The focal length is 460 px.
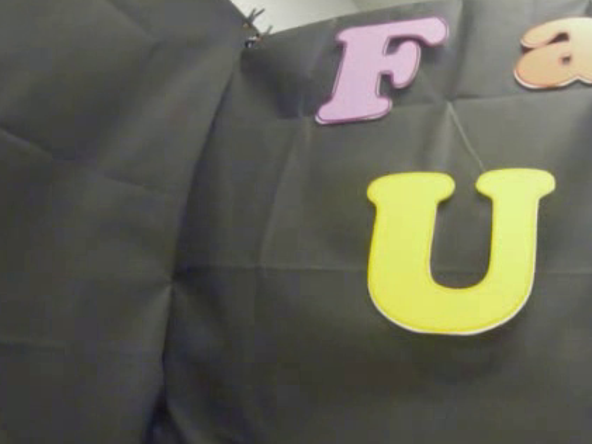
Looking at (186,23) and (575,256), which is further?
(186,23)

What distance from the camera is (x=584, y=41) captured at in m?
0.755

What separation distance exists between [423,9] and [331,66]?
0.934 feet

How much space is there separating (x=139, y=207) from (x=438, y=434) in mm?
845

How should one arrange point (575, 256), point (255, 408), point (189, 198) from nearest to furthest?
point (575, 256)
point (255, 408)
point (189, 198)

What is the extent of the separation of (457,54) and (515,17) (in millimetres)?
177

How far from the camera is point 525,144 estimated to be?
0.750 meters

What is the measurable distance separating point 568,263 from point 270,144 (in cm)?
73.3

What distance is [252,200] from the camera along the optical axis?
1.040m

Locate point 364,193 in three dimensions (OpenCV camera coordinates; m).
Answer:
(0.135, -0.065, 0.893)

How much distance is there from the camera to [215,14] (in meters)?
1.216

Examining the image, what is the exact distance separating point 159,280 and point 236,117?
1.608 feet

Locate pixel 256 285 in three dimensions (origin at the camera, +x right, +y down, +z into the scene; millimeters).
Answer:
(-87, 147, 953)

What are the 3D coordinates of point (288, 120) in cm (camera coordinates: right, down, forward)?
(-3.3, -27.4, 107.5)

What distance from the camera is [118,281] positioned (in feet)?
3.141

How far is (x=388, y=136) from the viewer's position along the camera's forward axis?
91.4 centimetres

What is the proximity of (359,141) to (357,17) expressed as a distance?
0.465 m

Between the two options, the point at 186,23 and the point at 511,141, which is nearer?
the point at 511,141

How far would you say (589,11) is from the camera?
0.774 m

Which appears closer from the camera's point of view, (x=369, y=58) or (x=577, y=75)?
(x=577, y=75)

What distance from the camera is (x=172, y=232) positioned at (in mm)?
1117

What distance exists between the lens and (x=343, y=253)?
86.9cm

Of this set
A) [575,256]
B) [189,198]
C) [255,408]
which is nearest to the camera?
[575,256]
